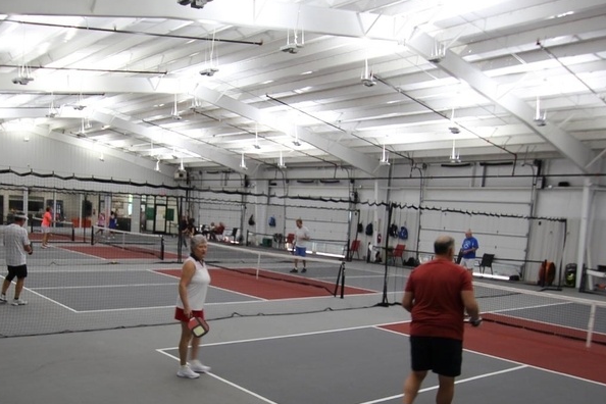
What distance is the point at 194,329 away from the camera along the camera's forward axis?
6.88 meters

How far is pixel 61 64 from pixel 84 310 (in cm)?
1062

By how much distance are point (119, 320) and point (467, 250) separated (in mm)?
12571

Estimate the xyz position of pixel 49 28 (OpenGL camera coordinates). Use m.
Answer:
(-6.48, 4.37, -14.76)

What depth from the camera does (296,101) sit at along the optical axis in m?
22.3

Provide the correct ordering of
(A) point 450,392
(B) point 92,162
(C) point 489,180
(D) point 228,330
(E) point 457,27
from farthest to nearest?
1. (B) point 92,162
2. (C) point 489,180
3. (E) point 457,27
4. (D) point 228,330
5. (A) point 450,392

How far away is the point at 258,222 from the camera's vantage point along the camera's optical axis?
36024mm

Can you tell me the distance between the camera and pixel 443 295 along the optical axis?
551cm

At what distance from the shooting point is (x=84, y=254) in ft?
73.1

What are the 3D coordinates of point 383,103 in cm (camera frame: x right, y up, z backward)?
(267, 330, -2095)

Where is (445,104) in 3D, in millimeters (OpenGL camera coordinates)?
(4512, 3056, -19856)

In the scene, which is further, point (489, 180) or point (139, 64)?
point (489, 180)

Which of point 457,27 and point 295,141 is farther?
point 295,141

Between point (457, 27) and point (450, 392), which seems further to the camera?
point (457, 27)

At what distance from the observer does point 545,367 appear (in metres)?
9.02

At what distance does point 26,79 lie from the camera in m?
16.9

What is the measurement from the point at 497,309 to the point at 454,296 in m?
10.4

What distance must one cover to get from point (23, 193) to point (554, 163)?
29.5 meters

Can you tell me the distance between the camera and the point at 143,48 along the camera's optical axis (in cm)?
1720

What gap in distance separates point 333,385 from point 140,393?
2.42 m

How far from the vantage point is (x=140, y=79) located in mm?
20288

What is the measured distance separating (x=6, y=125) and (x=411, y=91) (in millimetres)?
26746

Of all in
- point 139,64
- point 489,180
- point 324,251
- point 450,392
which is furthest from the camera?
point 324,251
